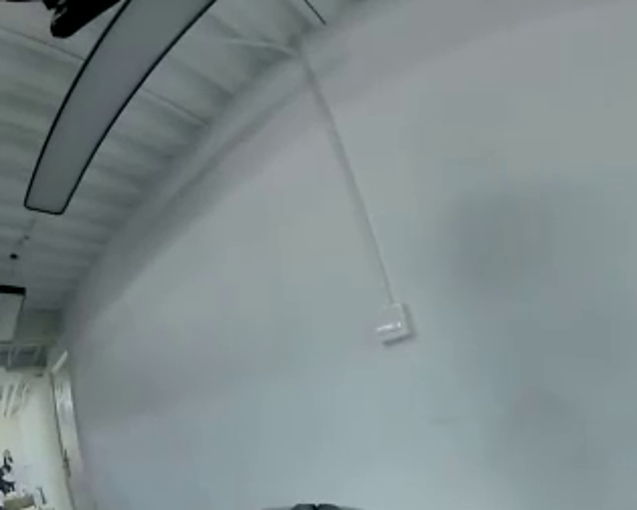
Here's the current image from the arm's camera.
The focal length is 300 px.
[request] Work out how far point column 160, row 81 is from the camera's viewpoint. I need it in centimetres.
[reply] 102.6 centimetres
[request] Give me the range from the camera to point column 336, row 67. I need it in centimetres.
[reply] 93.6 centimetres
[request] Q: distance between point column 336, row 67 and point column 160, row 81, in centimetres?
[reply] 61.0 centimetres
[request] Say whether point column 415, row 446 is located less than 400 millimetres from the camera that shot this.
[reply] nope
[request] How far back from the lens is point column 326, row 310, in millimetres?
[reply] 768 millimetres
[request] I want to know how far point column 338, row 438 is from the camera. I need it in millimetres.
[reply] 660 millimetres
